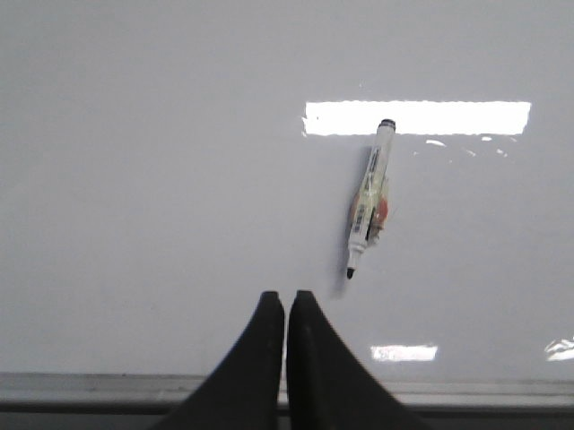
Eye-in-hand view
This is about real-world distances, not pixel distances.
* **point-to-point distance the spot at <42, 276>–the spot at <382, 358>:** 259 mm
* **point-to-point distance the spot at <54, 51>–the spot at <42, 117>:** 67 mm
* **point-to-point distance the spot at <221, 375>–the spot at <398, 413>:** 29 mm
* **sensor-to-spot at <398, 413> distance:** 66 mm
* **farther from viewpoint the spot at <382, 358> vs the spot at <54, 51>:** The spot at <54, 51>
